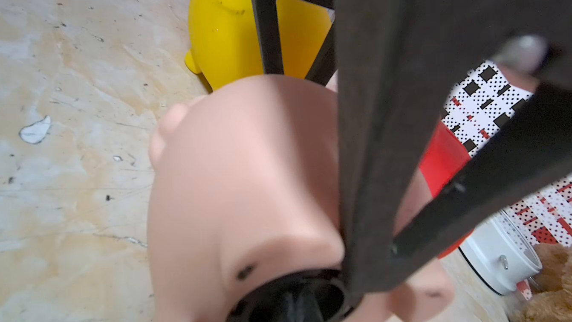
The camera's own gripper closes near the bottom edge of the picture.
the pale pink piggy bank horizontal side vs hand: left
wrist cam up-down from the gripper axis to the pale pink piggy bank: 4.5 cm up
